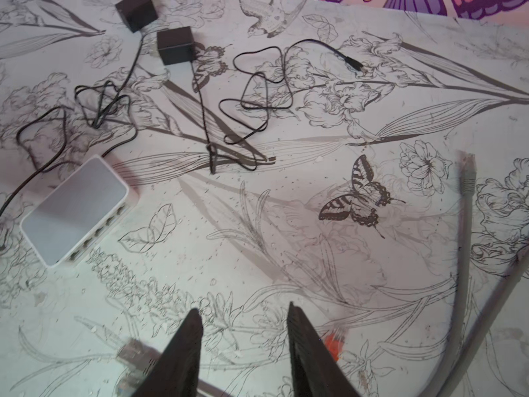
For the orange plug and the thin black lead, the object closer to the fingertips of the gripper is the orange plug.
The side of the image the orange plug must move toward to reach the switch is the left.
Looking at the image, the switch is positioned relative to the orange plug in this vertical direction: up.
